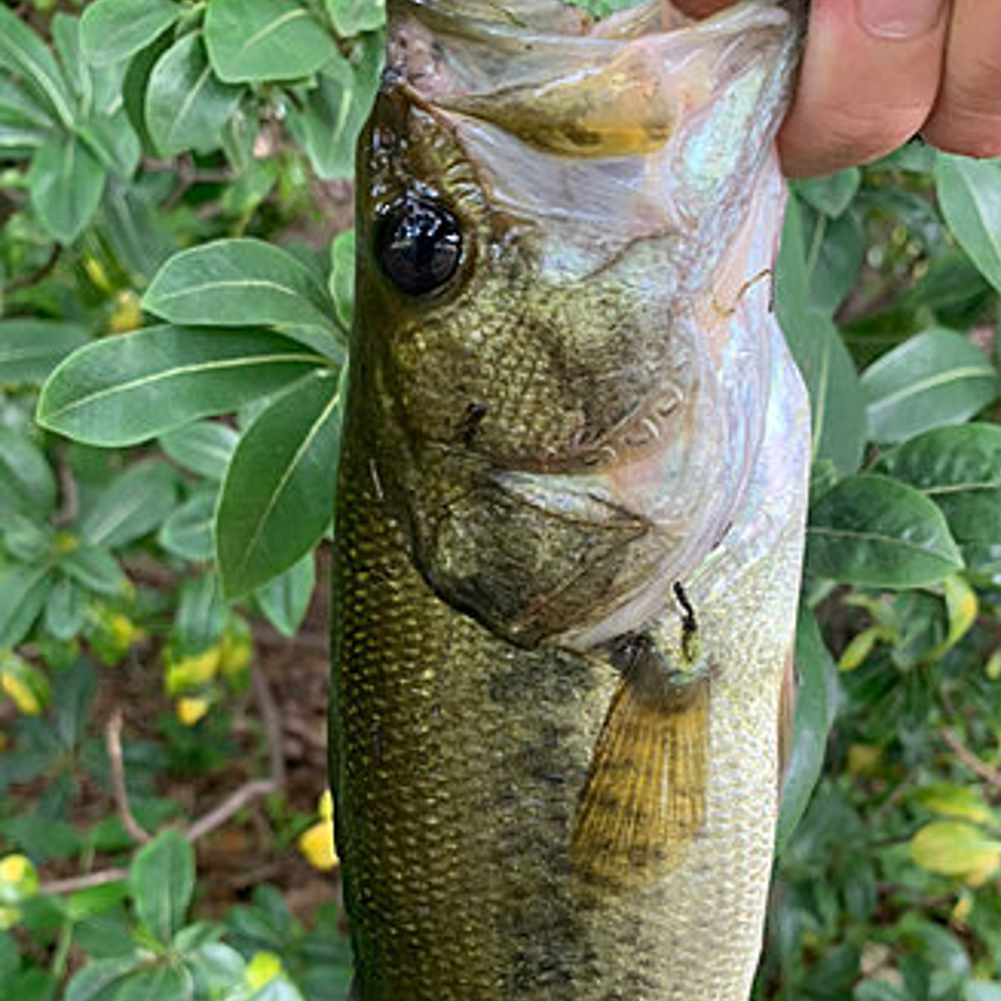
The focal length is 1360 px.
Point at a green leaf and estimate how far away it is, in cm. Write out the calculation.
Pixel: (166, 381)
Edges: (41, 405), (313, 350)
Span in pixels = √((313 - 41)² + (405 - 350)²) = 278 px
Real span ≈ 6.5 cm
Depth = focal length · real span / span in pixels = 1360 · 6.5 / 278 = 31.8 cm
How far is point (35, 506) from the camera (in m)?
0.46
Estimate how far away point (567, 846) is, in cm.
25.6
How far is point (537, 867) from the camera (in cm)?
25.9
